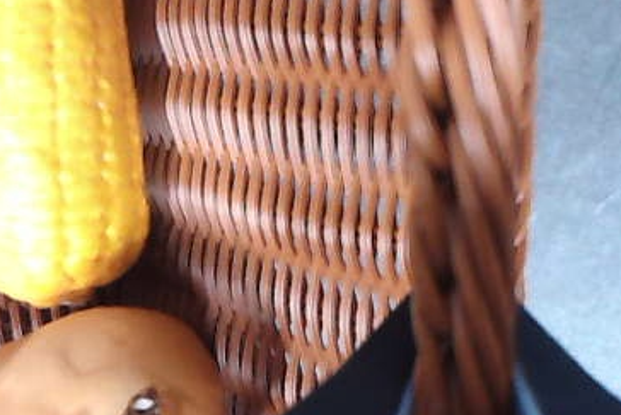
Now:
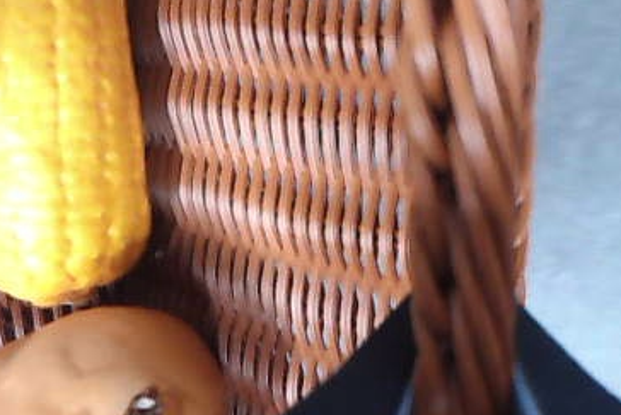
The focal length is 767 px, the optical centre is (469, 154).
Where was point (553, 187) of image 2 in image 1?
hidden
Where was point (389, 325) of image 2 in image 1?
on the gripper
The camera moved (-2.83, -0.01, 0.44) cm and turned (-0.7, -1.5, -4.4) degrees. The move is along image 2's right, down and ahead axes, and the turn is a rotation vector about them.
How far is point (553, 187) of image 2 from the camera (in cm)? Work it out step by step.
Match in image 1: hidden, so can't triangulate
Depth by eye ≈ 31.9 cm
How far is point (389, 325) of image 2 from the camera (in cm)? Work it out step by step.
Match in image 1: it moves with the camera, so can't triangulate
Depth by eye ≈ 11.2 cm
